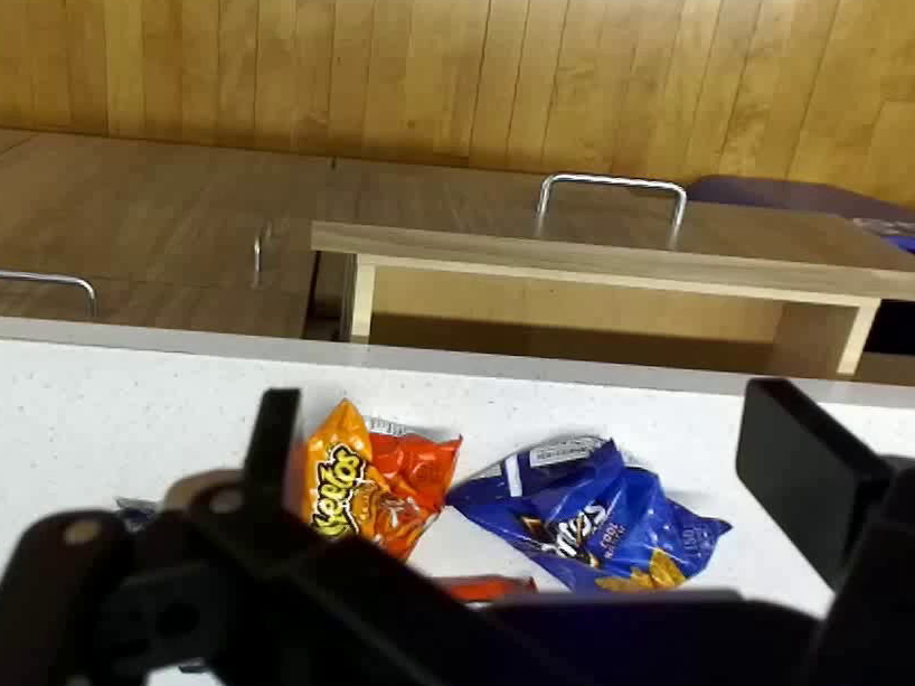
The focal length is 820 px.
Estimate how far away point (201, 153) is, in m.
1.183
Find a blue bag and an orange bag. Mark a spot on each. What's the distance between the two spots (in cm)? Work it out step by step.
Blue bag: pixel (582, 511), depth ~ 51.7 cm
Orange bag: pixel (378, 472), depth ~ 49.3 cm
Difference in the image plane ~ 13.2 cm
Depth difference = 51.7 - 49.3 = 2.4 cm
Distance = sqrt(difference in the image plane**2 + depth difference**2) = sqrt(13.2**2 + 2.4**2) = 13.4 cm
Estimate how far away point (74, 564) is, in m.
0.100
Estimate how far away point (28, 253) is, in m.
0.743
